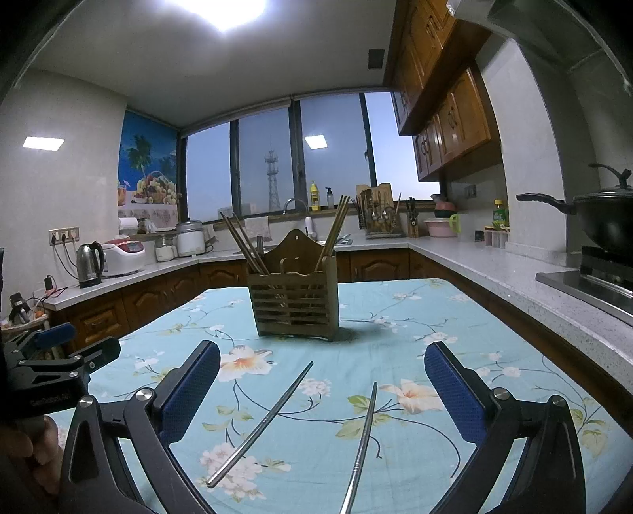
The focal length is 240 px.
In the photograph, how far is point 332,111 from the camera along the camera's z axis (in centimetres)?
198.3

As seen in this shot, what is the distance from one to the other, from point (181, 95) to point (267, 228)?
1576mm

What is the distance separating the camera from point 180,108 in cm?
170.9

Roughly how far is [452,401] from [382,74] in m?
2.410

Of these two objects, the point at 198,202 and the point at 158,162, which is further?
the point at 198,202

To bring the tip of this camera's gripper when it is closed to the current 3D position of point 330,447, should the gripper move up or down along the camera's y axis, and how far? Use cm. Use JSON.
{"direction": "down", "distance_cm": 12.0}

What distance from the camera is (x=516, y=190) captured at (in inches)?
25.59

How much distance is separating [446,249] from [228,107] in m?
2.409

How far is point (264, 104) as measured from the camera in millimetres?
1983

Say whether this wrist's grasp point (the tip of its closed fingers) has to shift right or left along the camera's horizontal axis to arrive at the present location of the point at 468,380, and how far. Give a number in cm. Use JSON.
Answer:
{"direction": "right", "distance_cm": 5.3}

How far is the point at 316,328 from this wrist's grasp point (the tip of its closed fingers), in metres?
0.278

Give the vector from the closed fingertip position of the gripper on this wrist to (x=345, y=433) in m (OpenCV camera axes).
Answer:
(0.021, 0.116, 0.063)

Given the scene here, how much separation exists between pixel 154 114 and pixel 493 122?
9.022 ft

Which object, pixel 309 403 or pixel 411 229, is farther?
pixel 411 229

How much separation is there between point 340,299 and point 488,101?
39.87 inches

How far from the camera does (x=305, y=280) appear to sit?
0.387 m

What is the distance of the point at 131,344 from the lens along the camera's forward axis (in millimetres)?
376

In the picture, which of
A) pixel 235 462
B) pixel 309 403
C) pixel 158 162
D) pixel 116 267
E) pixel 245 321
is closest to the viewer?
pixel 235 462

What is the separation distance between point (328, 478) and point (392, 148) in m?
2.295

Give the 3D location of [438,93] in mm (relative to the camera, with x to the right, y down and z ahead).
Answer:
(666, -1014, 995)

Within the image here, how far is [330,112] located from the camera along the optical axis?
1986mm

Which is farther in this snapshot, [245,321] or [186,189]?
[186,189]

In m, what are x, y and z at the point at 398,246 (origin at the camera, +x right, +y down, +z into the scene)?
(0.451, -0.150, 1.382)

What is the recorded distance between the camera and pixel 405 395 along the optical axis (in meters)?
0.235

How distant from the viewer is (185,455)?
152 mm

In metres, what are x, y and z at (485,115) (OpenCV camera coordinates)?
(0.659, -0.631, 0.663)

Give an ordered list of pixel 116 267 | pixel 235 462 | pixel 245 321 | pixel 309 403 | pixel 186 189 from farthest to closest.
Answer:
pixel 186 189 → pixel 116 267 → pixel 245 321 → pixel 309 403 → pixel 235 462
